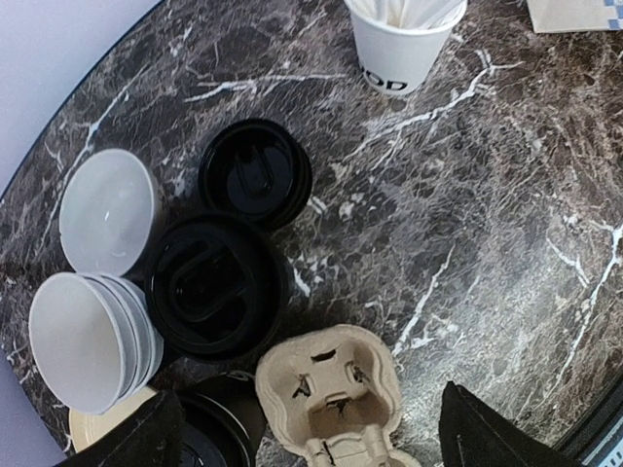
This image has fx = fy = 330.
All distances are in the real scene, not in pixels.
Between pixel x=78, y=254 and pixel x=483, y=287, the distance is 36.4 centimeters.
The distance from the camera to pixel x=348, y=15 is 30.3 centimeters.
Pixel x=160, y=203 has a depth from the camera of 25.5 centimeters.
Pixel x=113, y=185 and pixel x=500, y=147 are 36.7 centimeters apart.
Seen from the camera, of pixel x=78, y=254 and pixel x=16, y=234 the further one is pixel x=16, y=234.
The camera is separated from pixel x=483, y=287 by 25.9 centimeters.
The direct distance between pixel x=160, y=203 and pixel x=348, y=15 works out to 27.1 centimeters.
